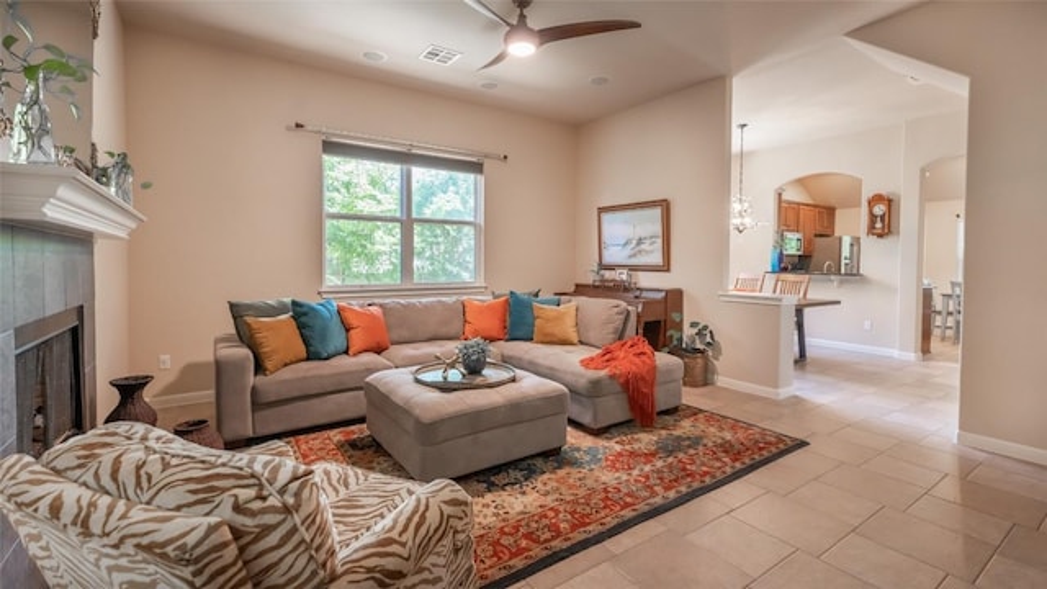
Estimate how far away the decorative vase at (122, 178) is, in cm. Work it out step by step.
Edge pixels: (124, 151), (125, 202)
Real size ~ 27.3 cm
Size in pixels = sqrt((125 - 124)**2 + (202 - 151)**2) = 51 px
Focal length ~ 470 px
Distance = focal length * real size / size in pixels = 470 * 27.3 / 51 = 251.6 cm
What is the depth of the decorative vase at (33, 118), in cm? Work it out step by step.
Edge pixels: (38, 73), (42, 162)
Real size ~ 27.8 cm
Size in pixels = sqrt((42 - 38)**2 + (162 - 73)**2) = 89 px
Distance = focal length * real size / size in pixels = 470 * 27.8 / 89 = 146.8 cm
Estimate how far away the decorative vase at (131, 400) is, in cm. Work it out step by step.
Edge pixels: (104, 420), (158, 420)
Real size ~ 28.7 cm
Size in pixels = 158 - 104 = 54 px
Distance = focal length * real size / size in pixels = 470 * 28.7 / 54 = 249.8 cm
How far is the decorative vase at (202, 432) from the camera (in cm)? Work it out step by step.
Edge pixels: (172, 430), (224, 443)
Real size ~ 27.0 cm
Size in pixels = sqrt((224 - 172)**2 + (443 - 430)**2) = 54 px
Distance = focal length * real size / size in pixels = 470 * 27.0 / 54 = 235.0 cm
